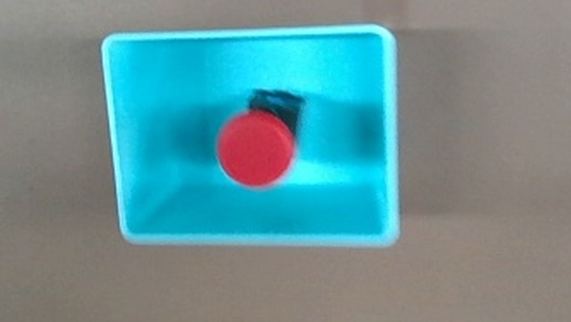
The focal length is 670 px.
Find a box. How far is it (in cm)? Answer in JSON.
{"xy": [250, 52], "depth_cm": 39.5}
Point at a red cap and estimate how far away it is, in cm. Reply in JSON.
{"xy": [257, 149], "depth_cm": 32.6}
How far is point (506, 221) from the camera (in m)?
0.398
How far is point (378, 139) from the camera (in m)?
0.397
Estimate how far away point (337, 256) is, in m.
0.415
